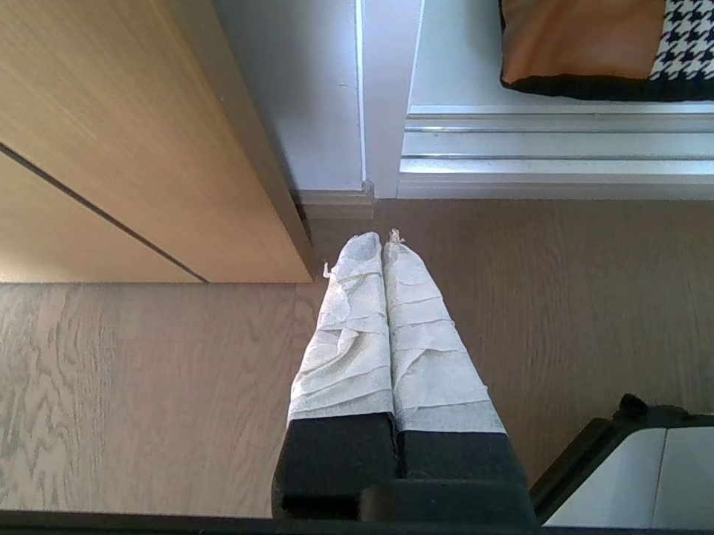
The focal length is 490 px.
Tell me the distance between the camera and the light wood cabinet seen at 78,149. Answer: I'd say 12.1 inches.
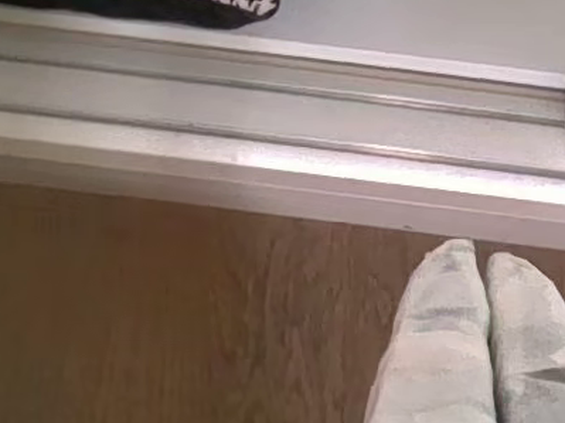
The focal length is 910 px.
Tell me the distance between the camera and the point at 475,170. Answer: I'd say 26.4 inches.
